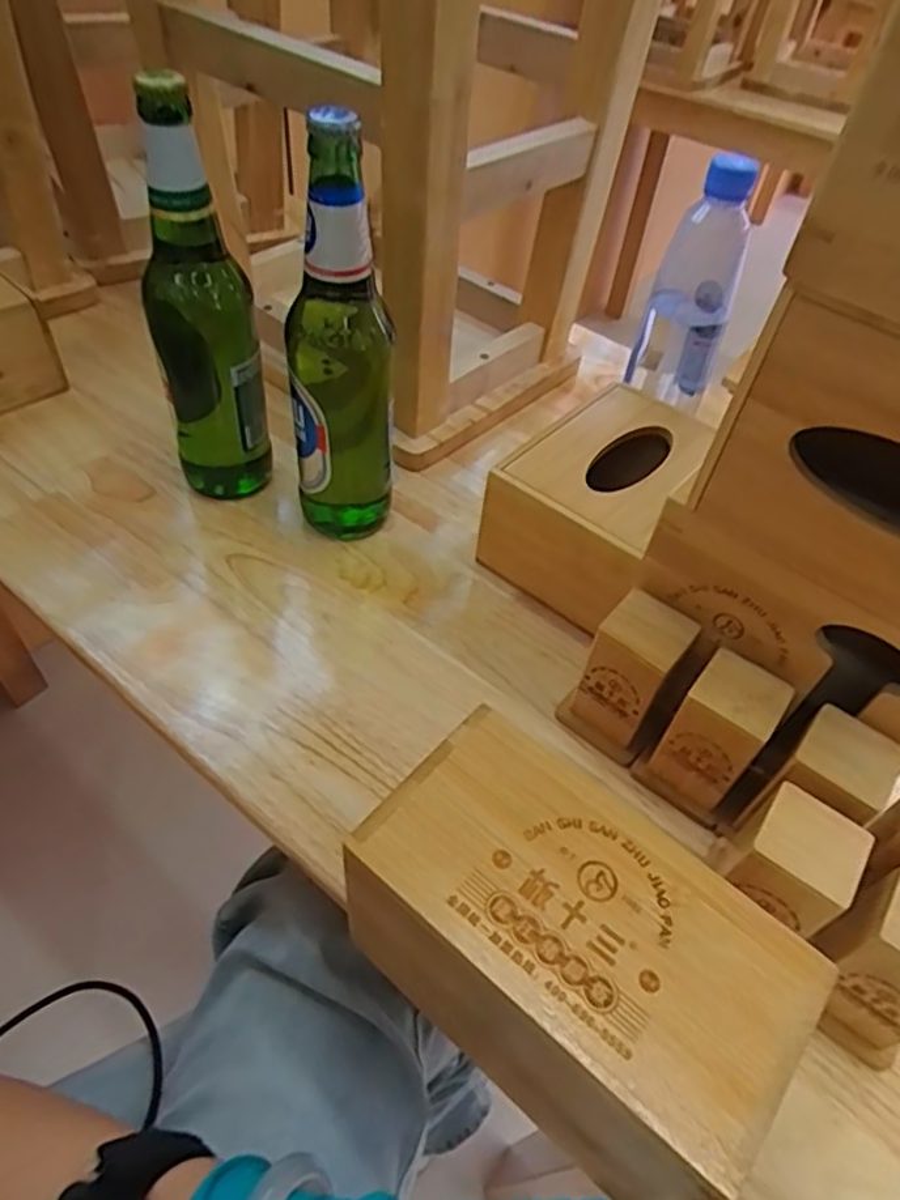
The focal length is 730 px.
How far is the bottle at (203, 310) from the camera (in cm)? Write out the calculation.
Endpoints: (142, 71), (245, 499)
True span ~ 29.1 cm
Span in pixels = sqrt((245 - 142)**2 + (499 - 71)**2) = 440 px
Depth = focal length * true span / span in pixels = 730 * 29.1 / 440 = 48.3 cm
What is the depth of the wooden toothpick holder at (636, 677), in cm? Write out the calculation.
Endpoints: (664, 604), (592, 744)
True span ~ 9.2 cm
Span in pixels = sqrt((664 - 592)**2 + (744 - 604)**2) = 157 px
Depth = focal length * true span / span in pixels = 730 * 9.2 / 157 = 42.8 cm
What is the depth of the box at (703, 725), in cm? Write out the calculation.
Endpoints: (758, 666), (668, 801)
True span ~ 8.9 cm
Span in pixels = sqrt((758 - 668)**2 + (801 - 666)**2) = 162 px
Depth = focal length * true span / span in pixels = 730 * 8.9 / 162 = 40.1 cm
